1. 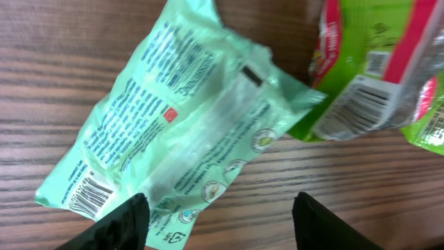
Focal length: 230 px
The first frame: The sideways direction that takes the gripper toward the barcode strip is left.
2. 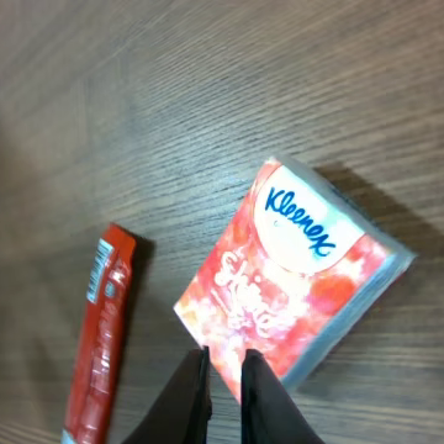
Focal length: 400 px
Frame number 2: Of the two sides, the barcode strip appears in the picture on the left.
